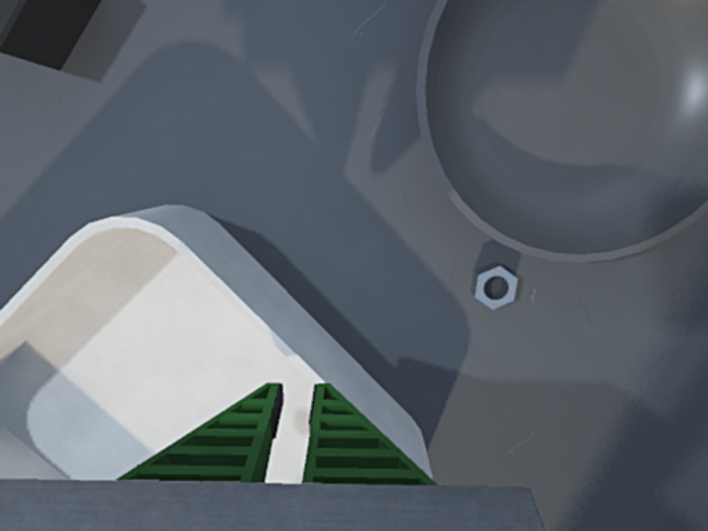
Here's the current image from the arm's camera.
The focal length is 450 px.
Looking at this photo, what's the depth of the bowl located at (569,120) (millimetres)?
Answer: 173 mm
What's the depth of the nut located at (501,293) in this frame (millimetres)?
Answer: 189 mm
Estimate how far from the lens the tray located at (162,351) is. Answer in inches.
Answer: 7.8 in
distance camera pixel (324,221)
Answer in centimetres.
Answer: 18.7 cm
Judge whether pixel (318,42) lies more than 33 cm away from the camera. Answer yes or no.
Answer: no
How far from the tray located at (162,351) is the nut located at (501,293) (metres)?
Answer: 0.148 m
